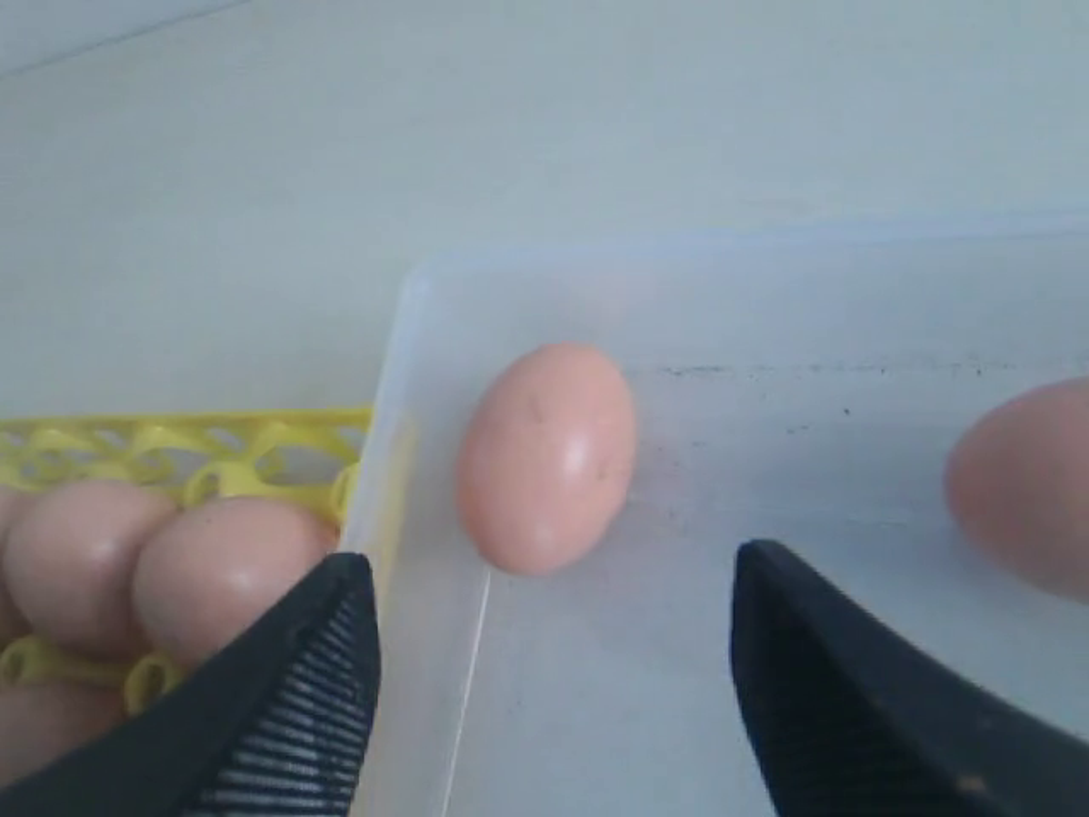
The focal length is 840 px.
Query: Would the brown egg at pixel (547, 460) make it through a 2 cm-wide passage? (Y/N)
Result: N
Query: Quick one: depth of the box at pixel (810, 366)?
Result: about 21.4 cm
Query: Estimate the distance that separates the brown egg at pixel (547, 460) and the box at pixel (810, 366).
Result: about 7.6 cm
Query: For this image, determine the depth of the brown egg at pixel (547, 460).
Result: about 18.6 cm
